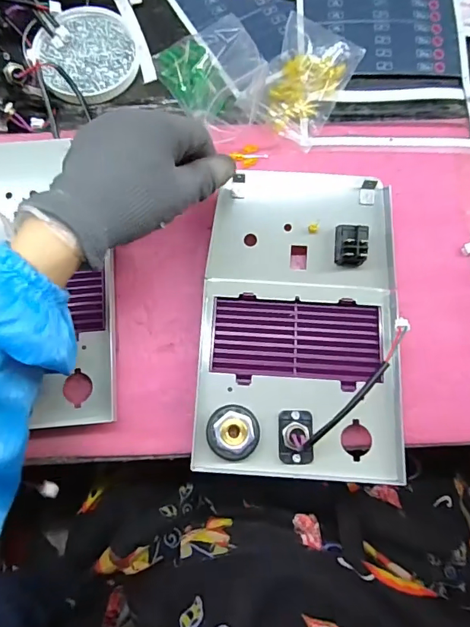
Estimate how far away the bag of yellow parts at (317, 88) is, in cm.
41.3
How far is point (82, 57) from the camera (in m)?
0.42
